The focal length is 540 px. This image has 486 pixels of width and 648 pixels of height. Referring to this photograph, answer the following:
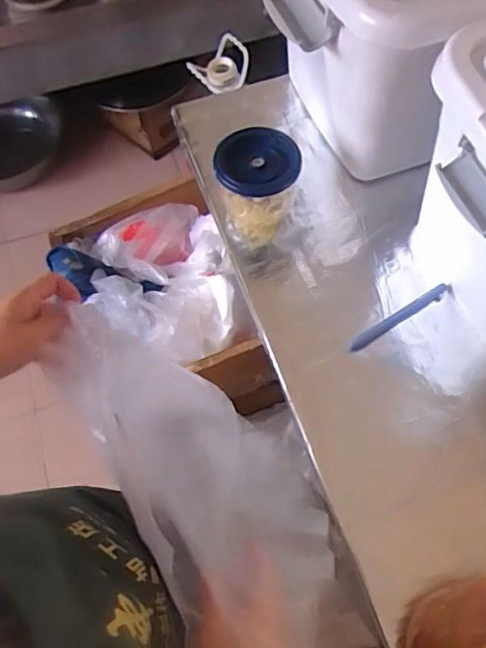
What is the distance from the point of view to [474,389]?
1.869 ft

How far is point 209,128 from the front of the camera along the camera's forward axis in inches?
30.44

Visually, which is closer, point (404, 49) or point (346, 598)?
point (404, 49)

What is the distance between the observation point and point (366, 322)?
0.62m

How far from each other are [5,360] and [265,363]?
340 mm

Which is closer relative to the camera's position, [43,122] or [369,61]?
[369,61]

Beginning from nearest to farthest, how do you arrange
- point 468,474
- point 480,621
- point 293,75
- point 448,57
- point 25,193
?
point 480,621 → point 448,57 → point 468,474 → point 293,75 → point 25,193

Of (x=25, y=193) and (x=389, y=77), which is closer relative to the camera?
(x=389, y=77)

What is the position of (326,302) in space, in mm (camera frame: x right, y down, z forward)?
(100, -24, 634)

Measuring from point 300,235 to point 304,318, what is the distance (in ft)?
0.40

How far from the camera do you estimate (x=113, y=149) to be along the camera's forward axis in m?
1.88

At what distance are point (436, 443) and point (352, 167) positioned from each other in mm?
369

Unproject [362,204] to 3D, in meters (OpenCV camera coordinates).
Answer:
(0.156, -0.153, 0.702)

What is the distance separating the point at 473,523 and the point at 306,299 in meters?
0.30

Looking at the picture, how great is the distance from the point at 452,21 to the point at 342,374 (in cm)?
34.4

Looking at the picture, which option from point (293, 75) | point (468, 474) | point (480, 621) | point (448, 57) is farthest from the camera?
point (293, 75)

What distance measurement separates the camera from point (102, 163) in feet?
6.08

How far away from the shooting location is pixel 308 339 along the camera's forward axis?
60.6cm

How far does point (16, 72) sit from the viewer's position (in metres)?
1.40

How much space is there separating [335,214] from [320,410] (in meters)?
0.26

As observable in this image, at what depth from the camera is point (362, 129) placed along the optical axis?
653mm

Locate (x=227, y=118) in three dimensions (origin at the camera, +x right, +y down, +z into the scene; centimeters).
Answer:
(-2.2, -28.7, 77.0)

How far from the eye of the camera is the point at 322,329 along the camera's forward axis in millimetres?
612
